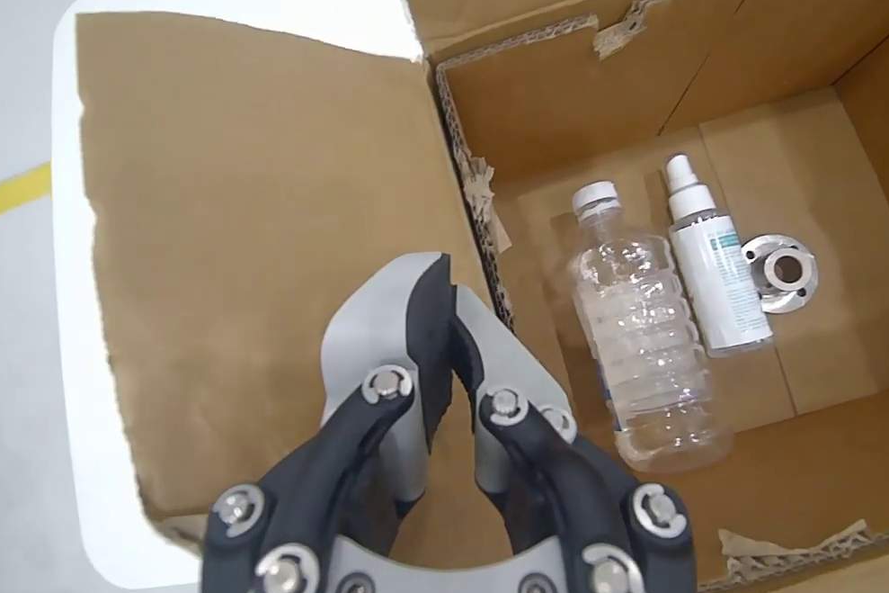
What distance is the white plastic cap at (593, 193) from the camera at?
28.4 cm
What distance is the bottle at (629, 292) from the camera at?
27.5 cm
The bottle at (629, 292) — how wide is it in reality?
6.6 cm
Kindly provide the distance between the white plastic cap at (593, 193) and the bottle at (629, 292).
6.9 cm
